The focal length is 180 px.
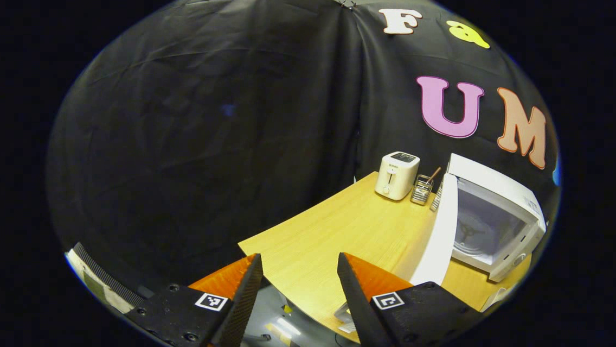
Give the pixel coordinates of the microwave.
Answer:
(487,221)

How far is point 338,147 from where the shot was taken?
31.06 inches

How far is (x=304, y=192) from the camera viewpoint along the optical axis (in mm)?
689

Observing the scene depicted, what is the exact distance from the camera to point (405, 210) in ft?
1.75

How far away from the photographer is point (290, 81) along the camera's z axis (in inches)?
20.39

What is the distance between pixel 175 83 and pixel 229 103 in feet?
0.57

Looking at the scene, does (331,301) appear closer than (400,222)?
Yes

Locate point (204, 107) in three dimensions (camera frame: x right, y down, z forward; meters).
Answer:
(-0.266, -0.201, 0.364)

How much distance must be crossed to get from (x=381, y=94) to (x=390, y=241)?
2.411 ft

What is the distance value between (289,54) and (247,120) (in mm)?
325

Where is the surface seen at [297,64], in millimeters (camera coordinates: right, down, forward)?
(-30, -448, 513)

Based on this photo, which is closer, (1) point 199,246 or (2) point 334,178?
(1) point 199,246

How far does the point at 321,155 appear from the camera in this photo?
0.70m

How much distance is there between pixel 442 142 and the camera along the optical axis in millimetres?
583

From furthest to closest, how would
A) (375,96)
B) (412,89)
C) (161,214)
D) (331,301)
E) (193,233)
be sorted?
1. (375,96)
2. (412,89)
3. (193,233)
4. (161,214)
5. (331,301)

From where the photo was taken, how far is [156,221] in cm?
33.7

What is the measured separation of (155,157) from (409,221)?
0.77 meters

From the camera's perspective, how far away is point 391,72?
0.64 meters
